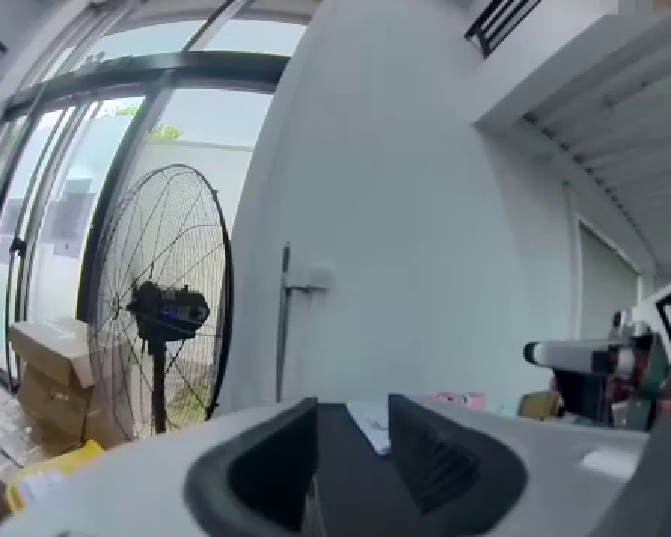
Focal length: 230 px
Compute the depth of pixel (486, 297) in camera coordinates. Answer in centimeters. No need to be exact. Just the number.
106
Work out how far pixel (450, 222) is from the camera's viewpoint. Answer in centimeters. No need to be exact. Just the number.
106
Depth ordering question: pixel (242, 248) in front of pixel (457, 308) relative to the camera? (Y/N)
Y
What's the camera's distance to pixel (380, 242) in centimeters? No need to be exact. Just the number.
97
